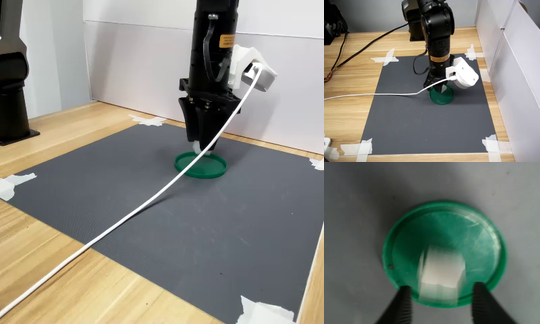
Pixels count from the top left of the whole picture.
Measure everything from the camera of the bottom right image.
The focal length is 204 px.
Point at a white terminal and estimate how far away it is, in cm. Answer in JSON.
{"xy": [442, 271], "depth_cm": 13.9}
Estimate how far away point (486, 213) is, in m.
0.132
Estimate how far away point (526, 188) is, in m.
0.126
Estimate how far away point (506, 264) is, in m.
0.153
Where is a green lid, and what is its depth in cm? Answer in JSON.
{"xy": [459, 226], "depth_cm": 13.3}
